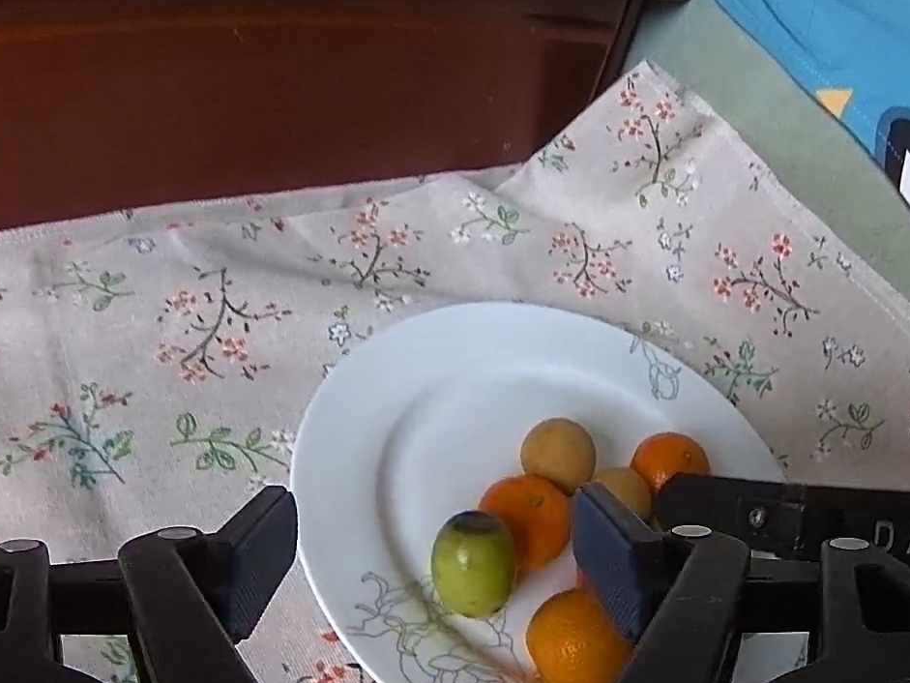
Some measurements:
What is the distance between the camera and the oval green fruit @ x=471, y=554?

About 8.3 in

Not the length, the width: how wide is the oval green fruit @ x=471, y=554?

About 1.0 in

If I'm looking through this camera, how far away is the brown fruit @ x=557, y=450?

About 10.0 in

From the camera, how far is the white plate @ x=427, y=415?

About 11.1 in

